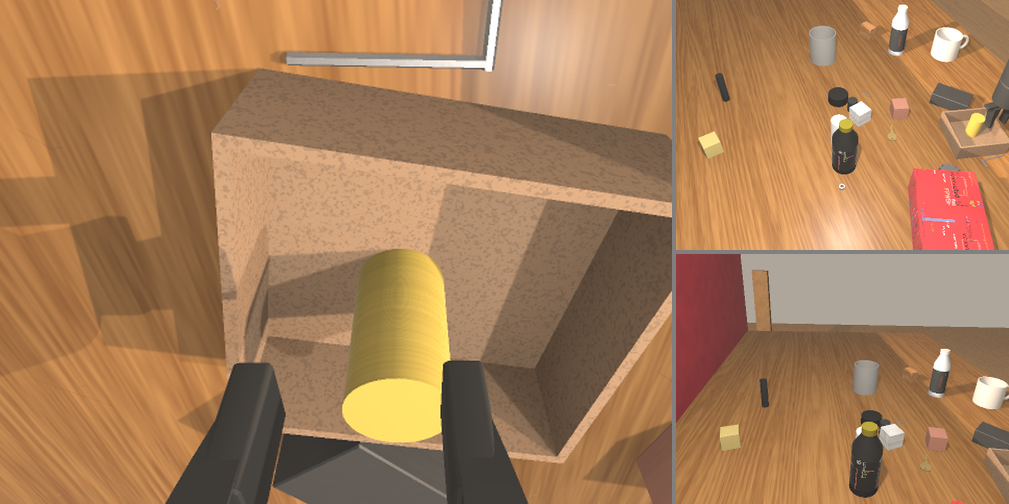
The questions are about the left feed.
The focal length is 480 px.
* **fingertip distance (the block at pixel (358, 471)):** 14.1 cm
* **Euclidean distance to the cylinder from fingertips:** 4.5 cm
